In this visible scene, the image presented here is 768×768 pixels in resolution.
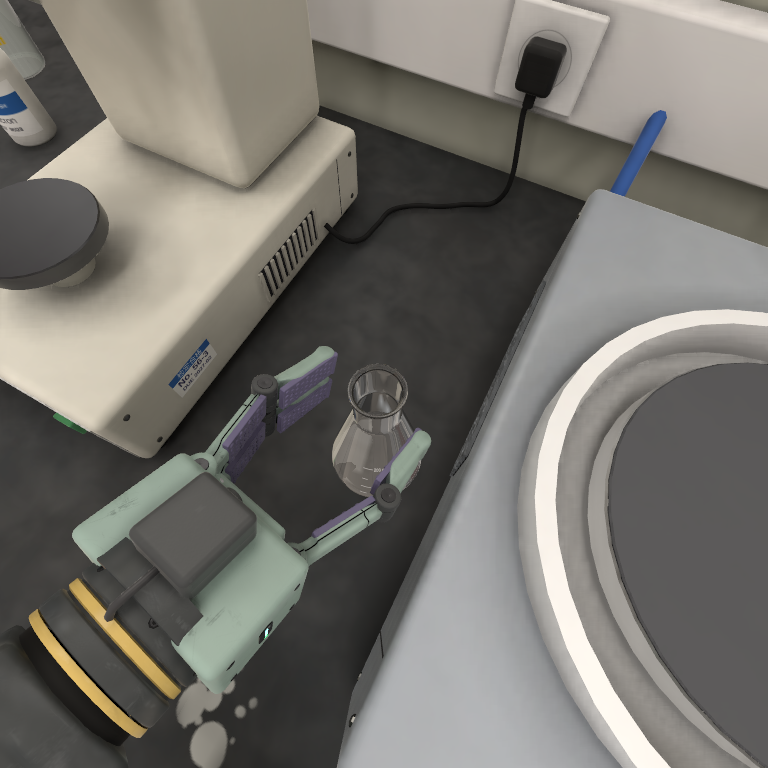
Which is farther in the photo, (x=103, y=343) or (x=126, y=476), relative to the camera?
(x=126, y=476)

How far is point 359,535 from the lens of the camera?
0.36 m

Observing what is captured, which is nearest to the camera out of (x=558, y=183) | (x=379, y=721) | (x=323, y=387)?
(x=379, y=721)

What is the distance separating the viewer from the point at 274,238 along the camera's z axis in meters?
0.39

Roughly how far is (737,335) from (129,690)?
0.35m

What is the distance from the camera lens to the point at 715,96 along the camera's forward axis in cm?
37.2

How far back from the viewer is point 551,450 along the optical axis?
0.22 metres

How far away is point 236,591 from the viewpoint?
16.9 centimetres

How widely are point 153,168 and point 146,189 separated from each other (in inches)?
1.13

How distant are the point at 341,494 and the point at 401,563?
7.8 centimetres

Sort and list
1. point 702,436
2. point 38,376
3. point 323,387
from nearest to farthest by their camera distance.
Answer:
point 702,436 → point 323,387 → point 38,376

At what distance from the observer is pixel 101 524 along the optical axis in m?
0.17

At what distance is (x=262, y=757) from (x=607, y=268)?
0.43 meters

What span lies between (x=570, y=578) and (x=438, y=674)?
0.08m

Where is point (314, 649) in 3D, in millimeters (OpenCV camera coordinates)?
(-54, 207, 329)

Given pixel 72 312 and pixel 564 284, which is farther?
pixel 72 312

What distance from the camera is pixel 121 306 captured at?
0.34 m

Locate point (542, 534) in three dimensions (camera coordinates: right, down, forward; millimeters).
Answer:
(75, 71, 199)

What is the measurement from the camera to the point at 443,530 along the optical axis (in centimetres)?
22.9

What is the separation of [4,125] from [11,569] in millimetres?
547

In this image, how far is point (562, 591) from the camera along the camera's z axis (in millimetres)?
189

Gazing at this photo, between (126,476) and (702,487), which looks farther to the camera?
(126,476)

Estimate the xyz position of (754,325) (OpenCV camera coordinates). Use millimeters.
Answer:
(221, -35, 252)
